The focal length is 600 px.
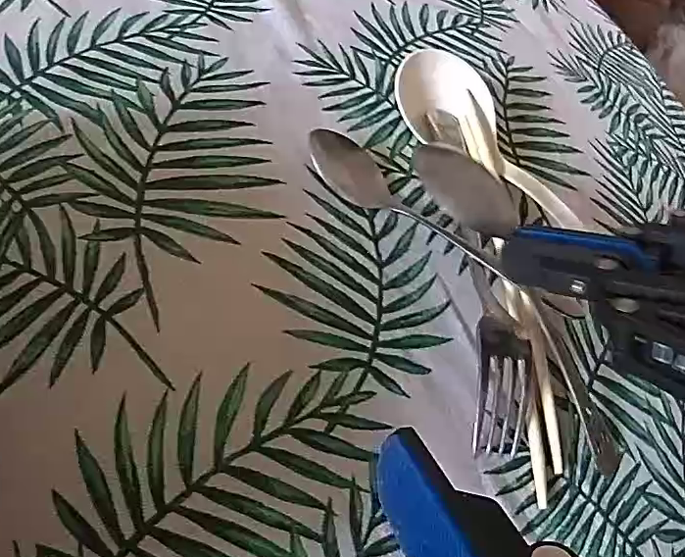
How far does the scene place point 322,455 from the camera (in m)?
0.203

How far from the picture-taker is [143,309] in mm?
207

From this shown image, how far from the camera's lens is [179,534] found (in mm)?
173

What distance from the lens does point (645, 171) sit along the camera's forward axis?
0.372 metres

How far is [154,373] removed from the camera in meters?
0.197

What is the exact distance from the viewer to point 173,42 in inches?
11.18

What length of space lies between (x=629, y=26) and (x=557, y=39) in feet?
2.812

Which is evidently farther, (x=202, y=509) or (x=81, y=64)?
(x=81, y=64)

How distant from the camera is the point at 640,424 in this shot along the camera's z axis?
26.2cm

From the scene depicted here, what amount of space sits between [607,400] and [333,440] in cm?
14.0

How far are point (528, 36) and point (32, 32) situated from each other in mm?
335

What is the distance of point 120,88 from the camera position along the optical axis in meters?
0.255

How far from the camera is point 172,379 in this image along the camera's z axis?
198mm

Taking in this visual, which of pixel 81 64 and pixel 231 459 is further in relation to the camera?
pixel 81 64

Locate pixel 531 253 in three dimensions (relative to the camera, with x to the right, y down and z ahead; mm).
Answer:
(73, -9, 223)

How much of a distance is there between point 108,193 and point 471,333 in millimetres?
161

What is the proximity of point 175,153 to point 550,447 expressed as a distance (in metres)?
0.201

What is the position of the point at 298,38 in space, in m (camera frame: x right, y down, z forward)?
(-0.020, -0.132, 0.315)

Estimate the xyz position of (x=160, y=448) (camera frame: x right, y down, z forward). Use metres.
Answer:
(-0.058, 0.056, 0.185)

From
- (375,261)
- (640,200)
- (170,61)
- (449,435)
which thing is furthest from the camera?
(640,200)

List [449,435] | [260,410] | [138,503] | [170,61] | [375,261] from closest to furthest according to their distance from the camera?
[138,503]
[260,410]
[449,435]
[375,261]
[170,61]

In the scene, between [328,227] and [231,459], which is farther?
[328,227]

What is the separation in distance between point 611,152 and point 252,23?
24.2 centimetres
